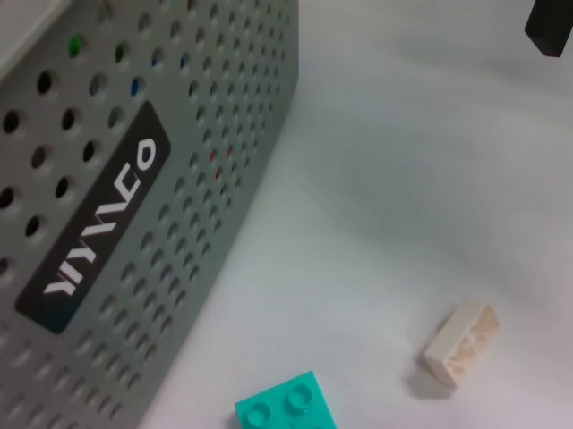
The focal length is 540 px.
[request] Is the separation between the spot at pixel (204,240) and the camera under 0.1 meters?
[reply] no
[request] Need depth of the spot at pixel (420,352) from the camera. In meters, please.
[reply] 0.211 meters
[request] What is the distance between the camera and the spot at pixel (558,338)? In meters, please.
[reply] 0.211 meters
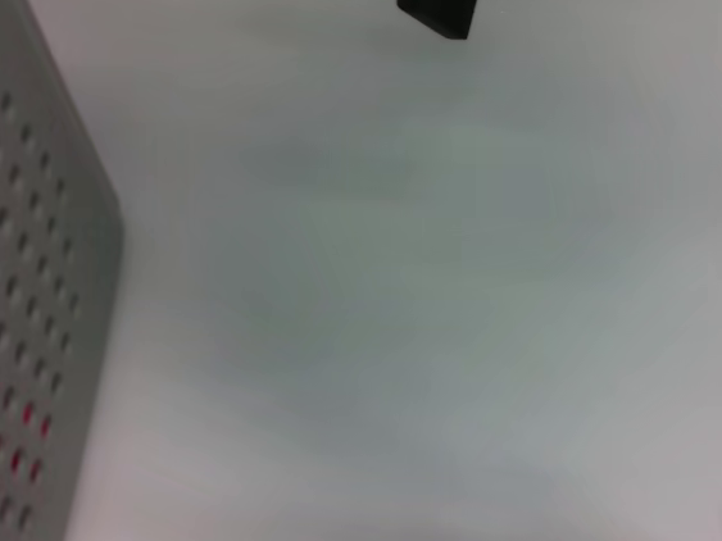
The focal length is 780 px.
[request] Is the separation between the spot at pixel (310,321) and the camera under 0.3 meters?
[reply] yes
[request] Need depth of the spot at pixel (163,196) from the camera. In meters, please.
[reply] 0.247 meters
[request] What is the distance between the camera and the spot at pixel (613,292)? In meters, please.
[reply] 0.231 meters
